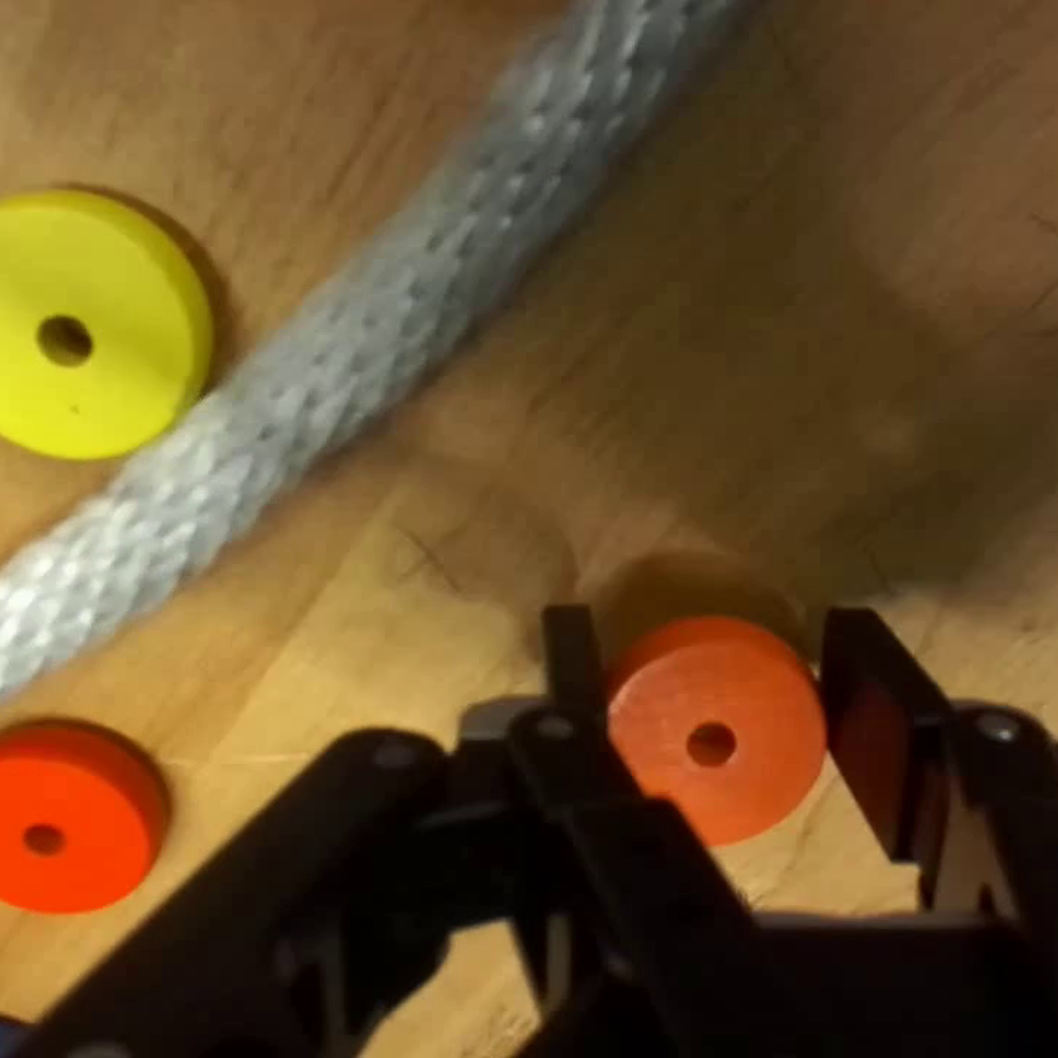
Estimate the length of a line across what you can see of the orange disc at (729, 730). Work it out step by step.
Actual size ≈ 3.7 cm
Edge pixels: (638, 638), (802, 803)
Size in pixels = √((802 - 638)² + (803 - 638)²) = 233 px
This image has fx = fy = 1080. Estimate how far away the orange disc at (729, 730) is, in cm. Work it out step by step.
Depth = focal length · actual size / size in pixels = 1080 · 3.7 / 233 = 17.2 cm
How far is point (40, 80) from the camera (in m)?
0.140
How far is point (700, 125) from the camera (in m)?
0.144
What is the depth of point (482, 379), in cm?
16.0
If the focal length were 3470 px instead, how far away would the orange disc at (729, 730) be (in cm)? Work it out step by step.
Depth = focal length · actual size / size in pixels = 3470 · 3.7 / 233 = 55.1 cm
